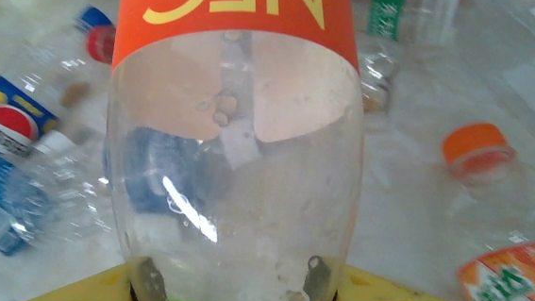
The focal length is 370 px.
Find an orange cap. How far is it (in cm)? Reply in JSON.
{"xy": [479, 136], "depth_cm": 19.2}
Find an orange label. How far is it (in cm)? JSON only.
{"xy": [498, 280], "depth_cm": 14.8}
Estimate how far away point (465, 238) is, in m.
0.20
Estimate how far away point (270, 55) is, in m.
0.07
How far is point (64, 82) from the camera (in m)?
0.36
